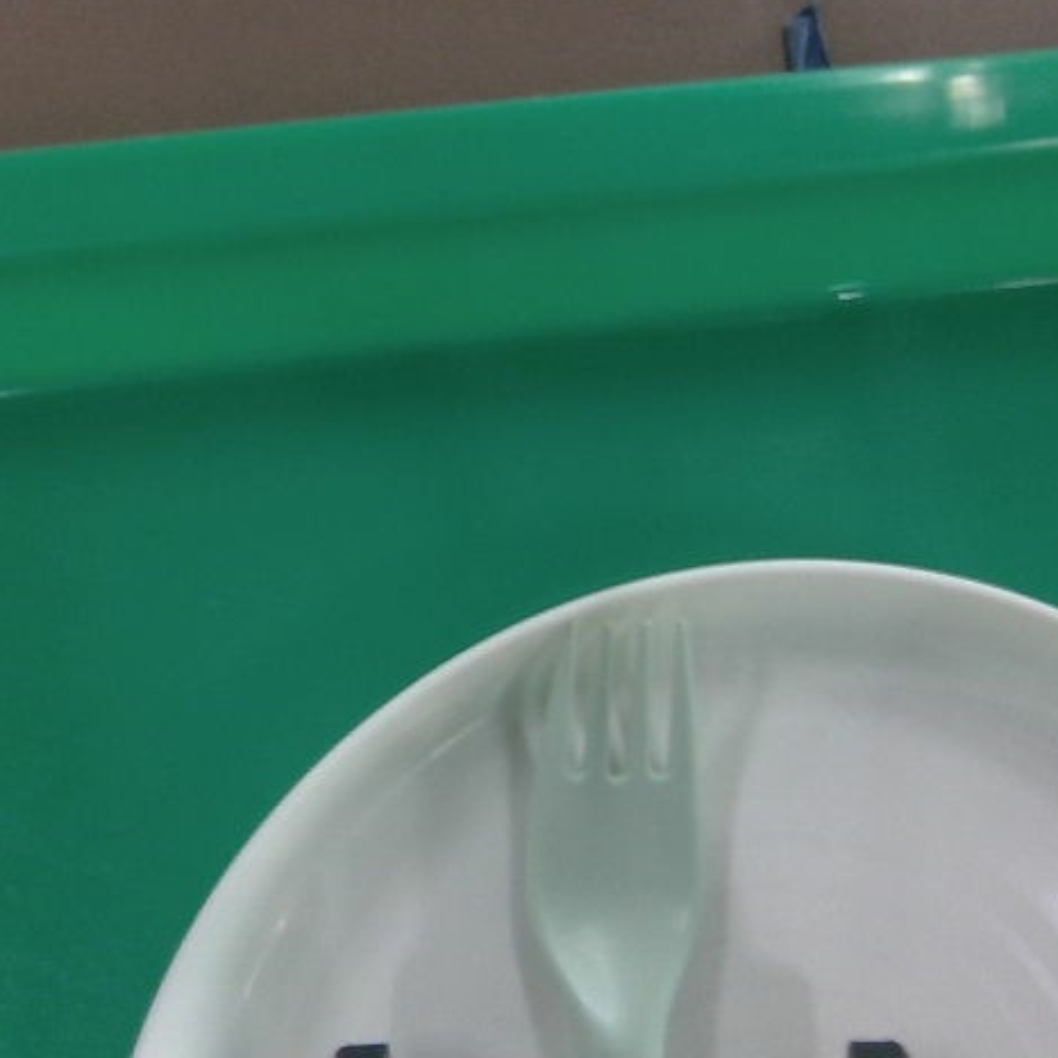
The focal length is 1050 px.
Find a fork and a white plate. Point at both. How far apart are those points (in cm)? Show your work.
Fork: pixel (611, 888), depth ≈ 15.2 cm
White plate: pixel (988, 829), depth ≈ 15.8 cm
Offset in the image plane ≈ 5.7 cm
Depth offset = 15.8 − 15.2 = 0.6 cm
Straight-line distance = √(offset in the image plane² + depth offset²) = √(5.7² + 0.6²) = 5.7 cm
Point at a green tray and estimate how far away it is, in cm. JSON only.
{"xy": [212, 427], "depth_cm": 16.3}
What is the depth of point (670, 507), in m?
0.166
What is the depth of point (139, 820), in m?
0.159
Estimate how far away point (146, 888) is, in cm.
15.9
